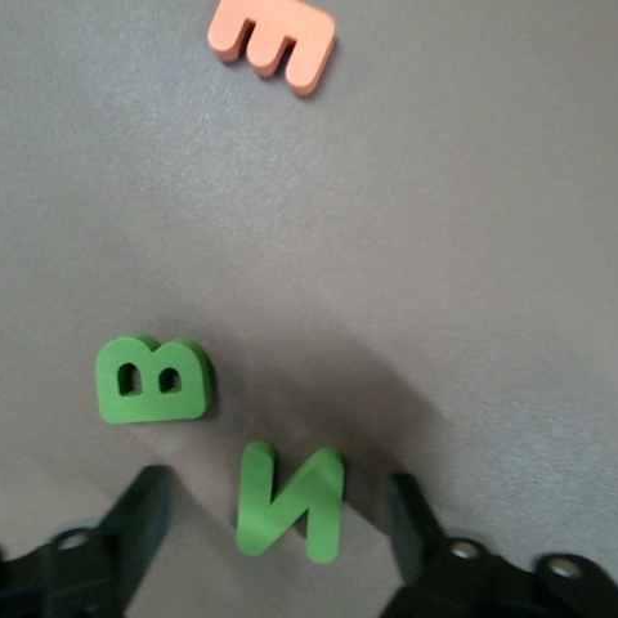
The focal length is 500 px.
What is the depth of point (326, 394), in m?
0.148
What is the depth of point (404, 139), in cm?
14.1
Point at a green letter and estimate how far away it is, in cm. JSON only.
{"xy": [312, 492], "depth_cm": 14.2}
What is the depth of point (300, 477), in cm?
14.2
